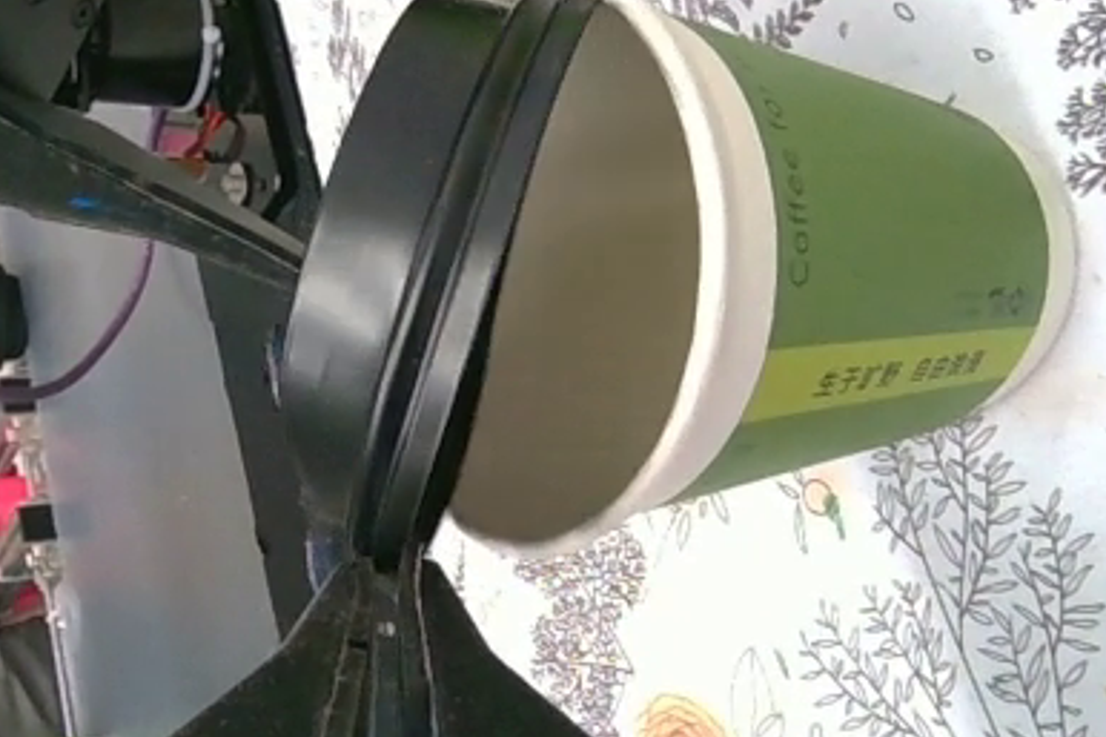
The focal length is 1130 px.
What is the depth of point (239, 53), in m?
0.501
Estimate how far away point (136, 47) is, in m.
0.486
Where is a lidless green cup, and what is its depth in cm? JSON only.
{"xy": [783, 262], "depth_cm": 14.3}
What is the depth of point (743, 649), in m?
0.282
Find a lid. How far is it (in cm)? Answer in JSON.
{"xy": [439, 147], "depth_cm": 12.4}
